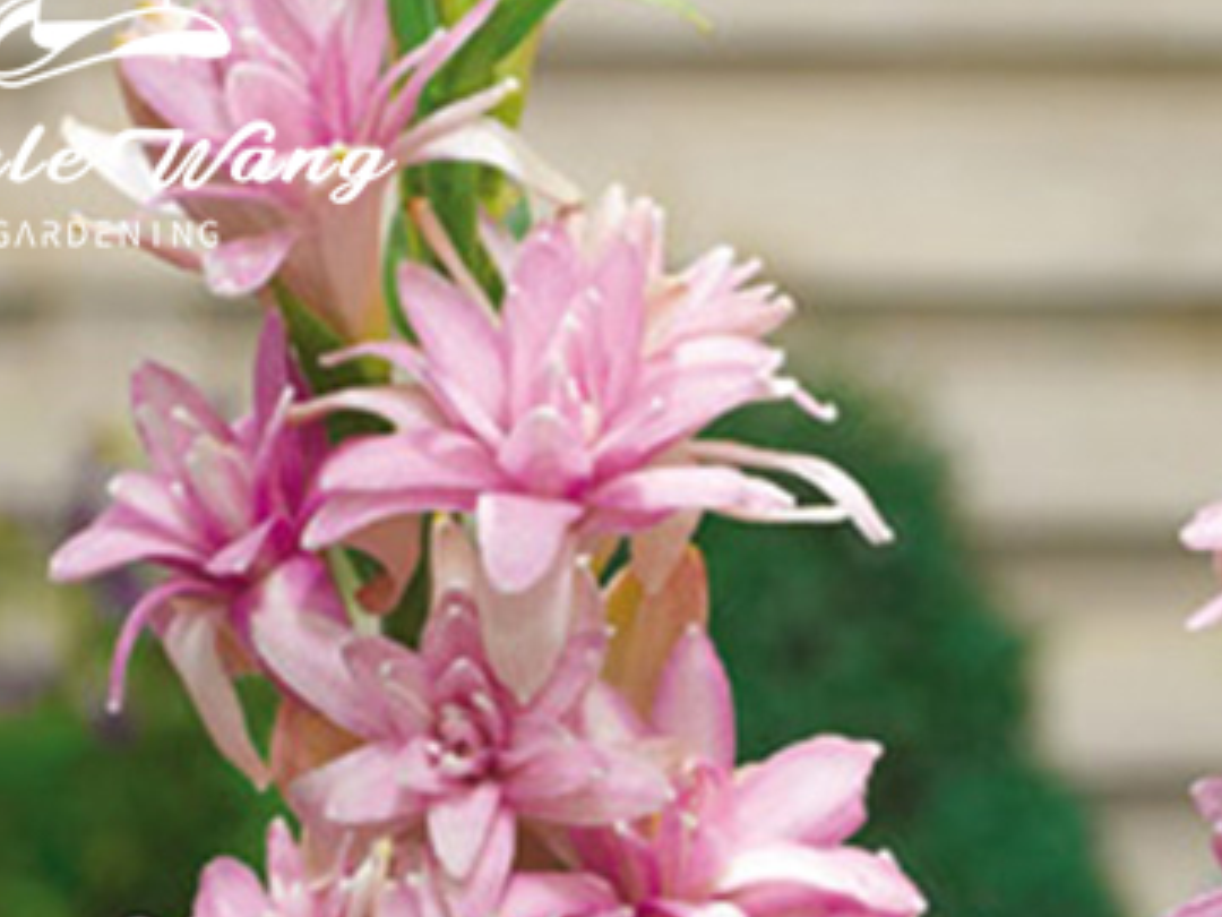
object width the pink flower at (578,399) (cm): 5.1
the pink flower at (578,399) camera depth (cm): 60.8
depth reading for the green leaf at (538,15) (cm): 62.0
